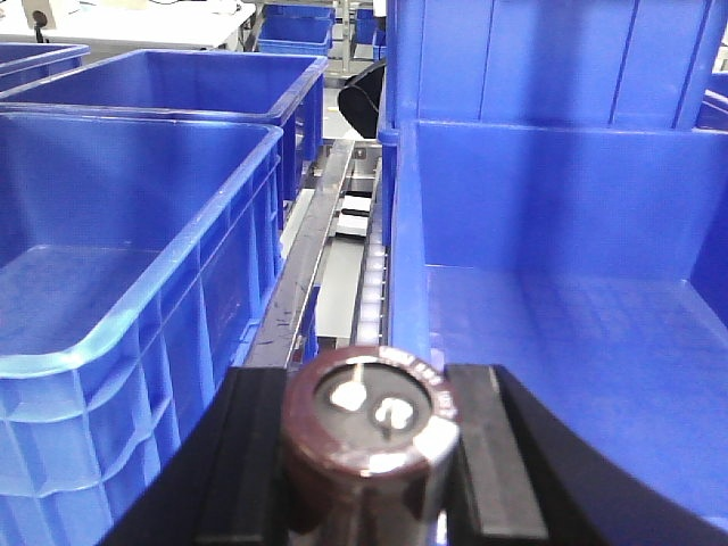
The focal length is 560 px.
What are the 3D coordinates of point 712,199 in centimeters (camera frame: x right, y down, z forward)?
(34.3, -5.6, 56.6)

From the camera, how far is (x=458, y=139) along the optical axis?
573mm

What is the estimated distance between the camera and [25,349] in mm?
505

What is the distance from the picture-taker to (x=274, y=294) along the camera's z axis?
57.2cm

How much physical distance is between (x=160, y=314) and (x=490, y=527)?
26.2 centimetres

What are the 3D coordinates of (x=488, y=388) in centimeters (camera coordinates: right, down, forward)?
(2.3, 2.5, 10.5)

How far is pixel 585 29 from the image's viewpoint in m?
0.543

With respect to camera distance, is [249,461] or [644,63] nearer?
[249,461]

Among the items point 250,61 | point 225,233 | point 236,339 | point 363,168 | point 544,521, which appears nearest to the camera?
point 544,521

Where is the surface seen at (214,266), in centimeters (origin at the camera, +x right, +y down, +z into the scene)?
(-10.7, 0.8, 40.7)

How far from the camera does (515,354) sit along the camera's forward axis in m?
0.505

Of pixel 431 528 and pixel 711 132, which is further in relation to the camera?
pixel 711 132

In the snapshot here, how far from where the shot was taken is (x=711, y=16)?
21.07 inches

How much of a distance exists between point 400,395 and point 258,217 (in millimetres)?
446

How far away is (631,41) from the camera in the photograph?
21.40 inches

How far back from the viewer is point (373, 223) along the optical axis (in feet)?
2.620

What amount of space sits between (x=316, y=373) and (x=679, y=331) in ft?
1.766

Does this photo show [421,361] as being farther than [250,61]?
No

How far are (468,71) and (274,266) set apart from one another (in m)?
0.283

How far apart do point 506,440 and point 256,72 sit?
1.019m

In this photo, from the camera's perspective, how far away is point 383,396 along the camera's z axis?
0.305ft

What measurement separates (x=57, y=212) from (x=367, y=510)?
2.197 ft

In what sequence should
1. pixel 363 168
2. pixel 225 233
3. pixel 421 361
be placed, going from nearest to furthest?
pixel 421 361 → pixel 225 233 → pixel 363 168
